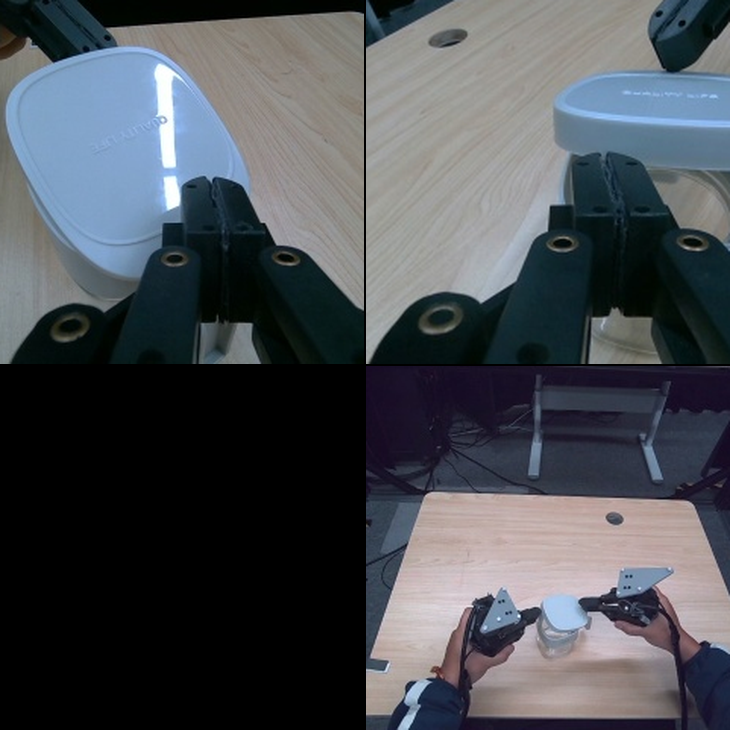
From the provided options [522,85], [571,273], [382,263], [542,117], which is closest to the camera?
[571,273]

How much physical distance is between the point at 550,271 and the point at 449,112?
1.085 feet

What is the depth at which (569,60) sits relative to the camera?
40.9cm

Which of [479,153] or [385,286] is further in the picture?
[479,153]

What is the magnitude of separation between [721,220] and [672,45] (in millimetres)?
138

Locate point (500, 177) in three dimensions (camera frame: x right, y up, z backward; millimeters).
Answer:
(-37, 3, -301)

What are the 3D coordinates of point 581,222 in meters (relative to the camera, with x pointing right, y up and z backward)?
(0.008, -0.009, -0.083)

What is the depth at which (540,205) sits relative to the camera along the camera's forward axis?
275mm

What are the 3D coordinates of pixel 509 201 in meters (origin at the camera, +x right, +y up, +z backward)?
(-0.028, -0.015, -0.281)

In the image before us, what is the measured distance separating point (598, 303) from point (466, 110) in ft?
1.033

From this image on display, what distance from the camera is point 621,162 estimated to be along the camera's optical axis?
0.350ft

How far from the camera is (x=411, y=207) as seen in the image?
0.293m

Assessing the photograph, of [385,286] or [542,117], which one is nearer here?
[385,286]

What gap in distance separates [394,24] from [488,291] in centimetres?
220.2

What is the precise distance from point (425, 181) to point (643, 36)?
0.955 ft

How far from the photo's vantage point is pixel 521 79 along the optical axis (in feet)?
1.300

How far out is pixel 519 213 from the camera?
272 millimetres

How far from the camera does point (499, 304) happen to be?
71 millimetres

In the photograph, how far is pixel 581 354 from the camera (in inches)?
2.02

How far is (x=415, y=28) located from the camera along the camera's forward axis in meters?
0.519

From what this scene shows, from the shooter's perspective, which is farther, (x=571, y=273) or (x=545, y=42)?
(x=545, y=42)

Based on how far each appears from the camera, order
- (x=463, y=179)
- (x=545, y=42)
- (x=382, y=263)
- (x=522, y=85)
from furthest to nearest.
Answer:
(x=545, y=42)
(x=522, y=85)
(x=463, y=179)
(x=382, y=263)

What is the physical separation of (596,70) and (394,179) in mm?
222
